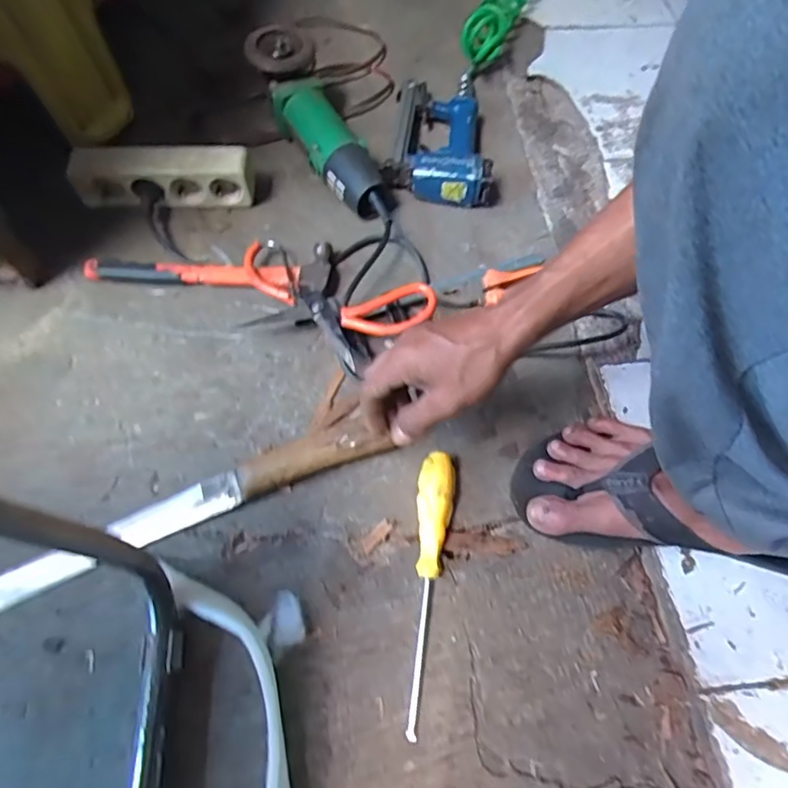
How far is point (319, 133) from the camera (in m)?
0.616
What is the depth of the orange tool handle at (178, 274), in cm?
59.1
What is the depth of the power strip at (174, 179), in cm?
63.3
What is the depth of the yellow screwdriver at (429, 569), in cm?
45.4
